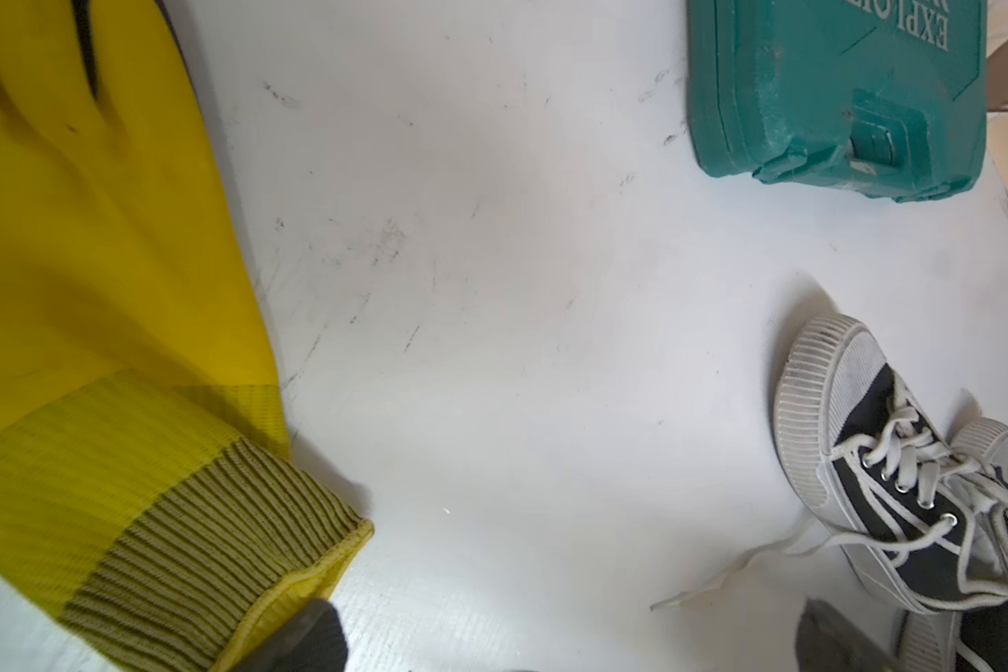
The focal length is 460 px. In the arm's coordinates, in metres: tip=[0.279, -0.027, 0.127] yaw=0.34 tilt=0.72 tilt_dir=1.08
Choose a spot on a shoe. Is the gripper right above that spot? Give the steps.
Shoe: pixel (903, 503)
Spot straight below the gripper: (421, 493)
Error right in the picture ~ 0.282 m
Error up in the picture ~ -0.035 m
Picture right, in the arm's axes = (cos(yaw), sin(yaw)) = (cos(0.34), sin(0.34)) = (0.943, 0.333)
Picture up, in the arm's axes = (-sin(yaw), cos(yaw)) = (-0.333, 0.943)
Move = error right * picture right + error up * picture up = 0.282 * (0.943, 0.333) + (-0.035) * (-0.333, 0.943) = (0.278, 0.061) m
Target = tip + move = (0.279, -0.027) + (0.278, 0.061) = (0.557, 0.034) m
Length of the move = sqrt(0.278**2 + 0.061**2) = 0.285 m
Lined up (within 0.02 m)? 0.285 >= 0.02, so no
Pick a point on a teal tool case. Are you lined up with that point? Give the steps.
Teal tool case: pixel (835, 42)
Spot straight below the gripper: (421, 493)
Error right in the picture ~ 0.190 m
Error up in the picture ~ 0.201 m
Picture right, in the arm's axes = (cos(yaw), sin(yaw)) = (cos(0.34), sin(0.34)) = (0.943, 0.333)
Picture up, in the arm's axes = (-sin(yaw), cos(yaw)) = (-0.333, 0.943)
Move = error right * picture right + error up * picture up = 0.190 * (0.943, 0.333) + 0.201 * (-0.333, 0.943) = (0.112, 0.253) m
Target = tip + move = (0.279, -0.027) + (0.112, 0.253) = (0.391, 0.226) m
Length of the move = sqrt(0.112**2 + 0.253**2) = 0.277 m
Lined up (within 0.02 m)? 0.277 >= 0.02, so no
